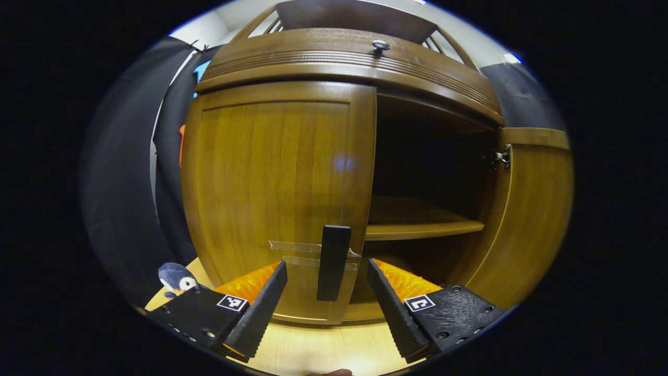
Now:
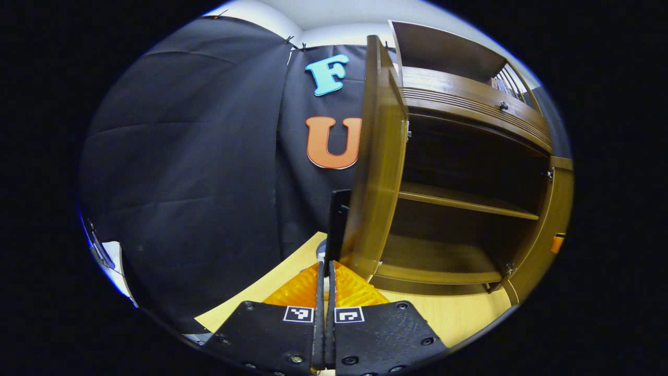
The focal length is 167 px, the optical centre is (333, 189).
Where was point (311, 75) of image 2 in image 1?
[196, 78]
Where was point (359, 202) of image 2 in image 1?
moved
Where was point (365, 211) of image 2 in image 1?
moved
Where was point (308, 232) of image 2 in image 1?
hidden
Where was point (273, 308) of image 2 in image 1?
on the gripper
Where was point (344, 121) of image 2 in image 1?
hidden
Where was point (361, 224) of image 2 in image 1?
moved
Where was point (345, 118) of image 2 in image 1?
hidden
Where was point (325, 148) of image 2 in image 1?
hidden
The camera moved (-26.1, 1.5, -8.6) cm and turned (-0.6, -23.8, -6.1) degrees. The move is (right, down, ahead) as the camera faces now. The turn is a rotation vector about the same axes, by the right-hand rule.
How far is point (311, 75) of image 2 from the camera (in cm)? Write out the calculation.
Same point in image 1: (196, 78)
Lens distortion: too large to triangulate
Depth ~ 67.7 cm
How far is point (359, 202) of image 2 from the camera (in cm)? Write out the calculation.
Same point in image 1: it moved, so can't triangulate
Depth ~ 12.1 cm
